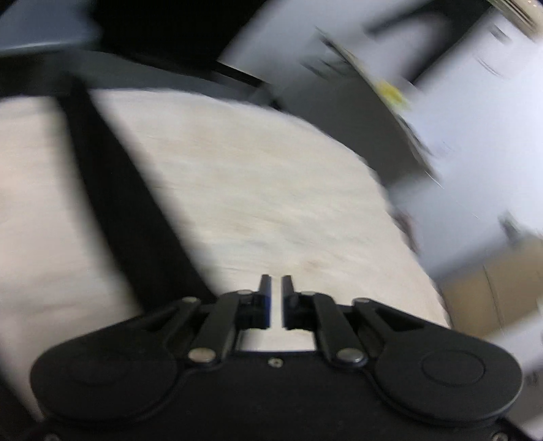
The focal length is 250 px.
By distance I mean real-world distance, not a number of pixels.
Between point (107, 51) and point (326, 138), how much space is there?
128.1 cm

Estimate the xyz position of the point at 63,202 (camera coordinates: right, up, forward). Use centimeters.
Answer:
(-17.6, 1.6, 15.4)

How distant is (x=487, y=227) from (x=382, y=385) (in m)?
1.55

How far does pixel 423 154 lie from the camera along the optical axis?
2.933ft

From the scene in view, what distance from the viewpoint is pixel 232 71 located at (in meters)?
1.62

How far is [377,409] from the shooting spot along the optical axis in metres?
0.04

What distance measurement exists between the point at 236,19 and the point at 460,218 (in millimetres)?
1725

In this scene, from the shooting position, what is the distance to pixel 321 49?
1.40 m

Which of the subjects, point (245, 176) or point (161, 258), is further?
point (245, 176)

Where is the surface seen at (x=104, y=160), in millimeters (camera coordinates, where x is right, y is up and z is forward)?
(-160, 57, 192)

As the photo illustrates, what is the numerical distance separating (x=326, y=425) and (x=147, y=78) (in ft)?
4.75

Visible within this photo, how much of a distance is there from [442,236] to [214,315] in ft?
4.96

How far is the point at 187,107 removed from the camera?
0.962ft

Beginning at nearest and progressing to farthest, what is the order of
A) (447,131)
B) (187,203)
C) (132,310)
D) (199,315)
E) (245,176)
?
(199,315) < (132,310) < (187,203) < (245,176) < (447,131)

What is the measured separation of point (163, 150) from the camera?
0.25 m

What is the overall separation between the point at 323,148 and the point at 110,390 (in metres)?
0.58

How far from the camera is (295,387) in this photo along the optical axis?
46 mm

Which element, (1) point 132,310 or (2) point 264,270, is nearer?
(1) point 132,310

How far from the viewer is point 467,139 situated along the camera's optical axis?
1.05m

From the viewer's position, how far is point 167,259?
0.20m

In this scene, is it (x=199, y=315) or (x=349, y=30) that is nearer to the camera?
(x=199, y=315)

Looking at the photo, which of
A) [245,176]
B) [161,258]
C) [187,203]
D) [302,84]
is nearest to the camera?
[161,258]

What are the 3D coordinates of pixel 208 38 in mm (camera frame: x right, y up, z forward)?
(-395, 1087, 1166)
